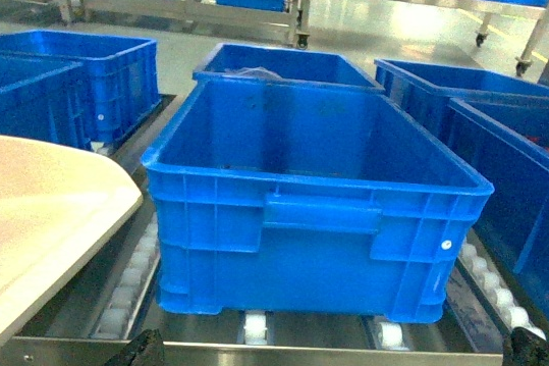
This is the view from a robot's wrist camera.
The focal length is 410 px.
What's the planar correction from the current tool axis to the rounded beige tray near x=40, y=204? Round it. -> 20 cm left, 6 cm down
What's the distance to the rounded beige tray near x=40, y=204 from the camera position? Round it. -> 30 cm
